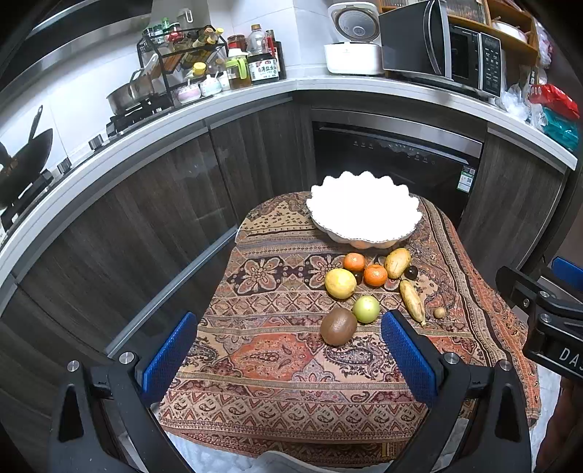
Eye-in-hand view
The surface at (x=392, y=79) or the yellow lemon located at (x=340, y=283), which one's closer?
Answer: The yellow lemon located at (x=340, y=283)
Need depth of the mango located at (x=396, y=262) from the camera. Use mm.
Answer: About 420mm
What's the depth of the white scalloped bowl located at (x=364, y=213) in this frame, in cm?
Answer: About 57.5cm
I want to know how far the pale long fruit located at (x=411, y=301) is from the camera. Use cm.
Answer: About 35.9cm
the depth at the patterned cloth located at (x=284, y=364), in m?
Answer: About 0.335m
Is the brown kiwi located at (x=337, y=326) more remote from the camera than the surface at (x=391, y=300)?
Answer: No
